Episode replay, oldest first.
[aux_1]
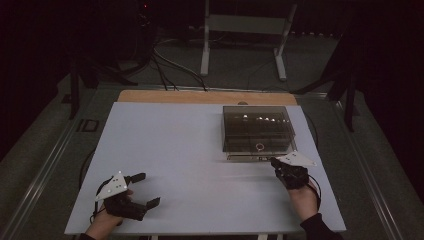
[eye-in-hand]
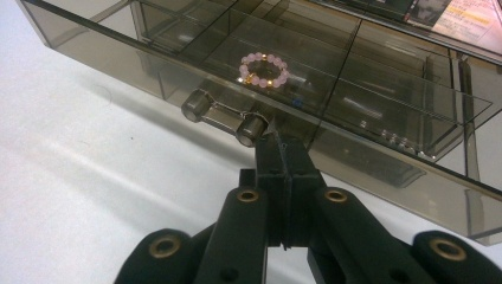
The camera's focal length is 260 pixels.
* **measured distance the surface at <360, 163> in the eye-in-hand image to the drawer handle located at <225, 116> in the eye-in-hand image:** 5.6 cm
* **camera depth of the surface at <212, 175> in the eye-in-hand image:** 18.2 cm
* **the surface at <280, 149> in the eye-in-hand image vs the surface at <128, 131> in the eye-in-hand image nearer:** The surface at <280, 149> in the eye-in-hand image
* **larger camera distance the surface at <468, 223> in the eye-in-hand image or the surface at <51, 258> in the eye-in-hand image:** The surface at <51, 258> in the eye-in-hand image
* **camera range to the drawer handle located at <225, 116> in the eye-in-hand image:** 10.6 cm
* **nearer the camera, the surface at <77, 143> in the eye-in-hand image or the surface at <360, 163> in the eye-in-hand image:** The surface at <360, 163> in the eye-in-hand image
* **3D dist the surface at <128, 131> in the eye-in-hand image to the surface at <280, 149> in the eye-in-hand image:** 14.7 cm
